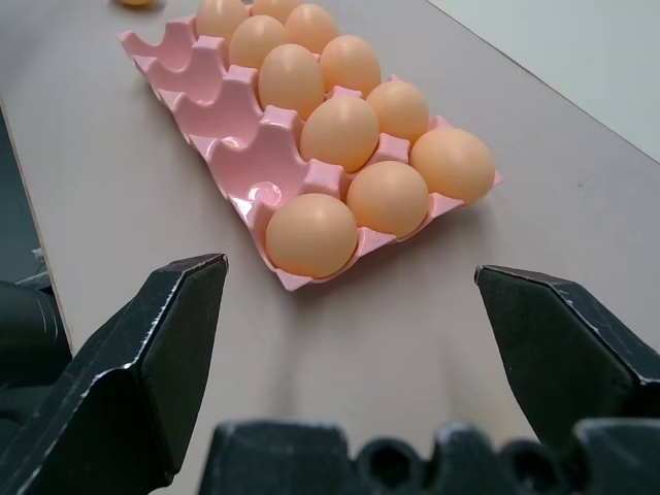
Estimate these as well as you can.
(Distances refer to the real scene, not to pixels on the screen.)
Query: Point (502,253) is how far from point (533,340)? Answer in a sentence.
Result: As the crow flies, point (533,340) to point (502,253) is 0.148 meters.
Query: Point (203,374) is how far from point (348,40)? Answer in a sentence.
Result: As the crow flies, point (348,40) to point (203,374) is 0.230 meters.
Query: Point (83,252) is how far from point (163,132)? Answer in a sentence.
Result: As the crow flies, point (163,132) to point (83,252) is 0.098 meters.
